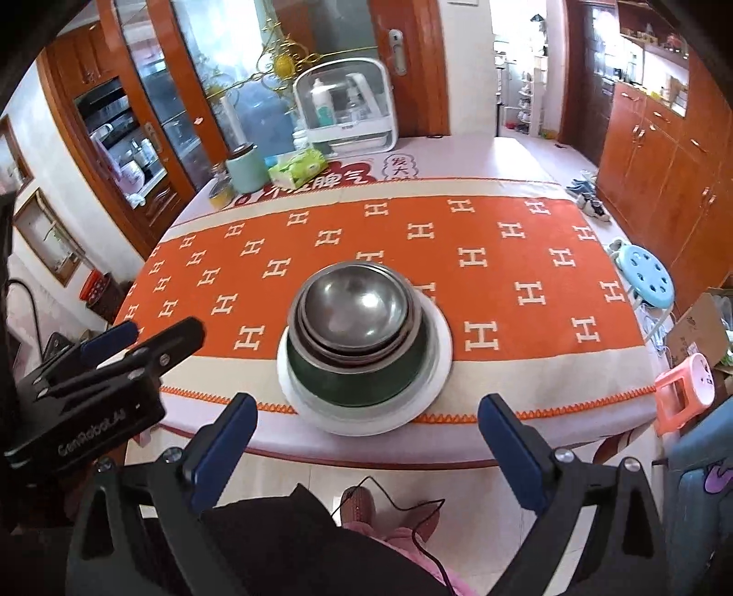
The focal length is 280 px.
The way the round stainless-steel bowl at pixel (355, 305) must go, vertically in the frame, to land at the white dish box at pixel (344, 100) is up.
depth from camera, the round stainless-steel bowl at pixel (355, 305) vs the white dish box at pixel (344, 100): closer
